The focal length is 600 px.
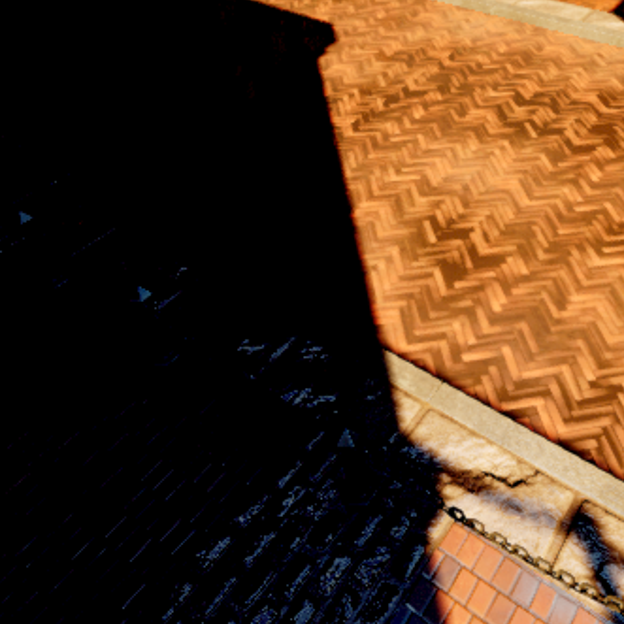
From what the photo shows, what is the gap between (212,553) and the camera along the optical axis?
419 cm

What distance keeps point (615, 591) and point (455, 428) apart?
145 cm

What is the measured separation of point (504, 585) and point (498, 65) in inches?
295

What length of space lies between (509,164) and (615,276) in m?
2.06

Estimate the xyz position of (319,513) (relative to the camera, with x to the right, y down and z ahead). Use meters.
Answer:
(0.09, 1.34, 4.26)

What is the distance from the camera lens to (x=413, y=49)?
918 cm

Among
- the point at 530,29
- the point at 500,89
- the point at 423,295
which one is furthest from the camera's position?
the point at 530,29

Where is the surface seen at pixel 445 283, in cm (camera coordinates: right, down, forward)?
(133, -29, 574)

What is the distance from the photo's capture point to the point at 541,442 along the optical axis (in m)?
4.38

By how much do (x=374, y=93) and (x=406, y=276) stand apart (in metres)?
3.72

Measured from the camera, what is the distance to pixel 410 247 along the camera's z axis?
6.13 m

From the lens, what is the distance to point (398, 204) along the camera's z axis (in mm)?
6616

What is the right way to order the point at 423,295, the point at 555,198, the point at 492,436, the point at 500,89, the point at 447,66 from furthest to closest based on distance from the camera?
1. the point at 447,66
2. the point at 500,89
3. the point at 555,198
4. the point at 423,295
5. the point at 492,436

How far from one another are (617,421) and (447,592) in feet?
6.32

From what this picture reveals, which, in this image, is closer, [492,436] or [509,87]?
[492,436]

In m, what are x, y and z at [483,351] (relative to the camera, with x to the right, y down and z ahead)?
(1.52, 0.33, 5.16)

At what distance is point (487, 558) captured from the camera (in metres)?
3.94

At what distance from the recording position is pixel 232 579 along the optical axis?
4.06m

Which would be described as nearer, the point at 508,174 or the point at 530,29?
the point at 508,174

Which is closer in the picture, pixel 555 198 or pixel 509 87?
pixel 555 198

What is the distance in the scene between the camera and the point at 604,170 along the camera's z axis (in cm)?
670

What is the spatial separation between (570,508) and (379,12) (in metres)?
9.17

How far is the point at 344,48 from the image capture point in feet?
30.8
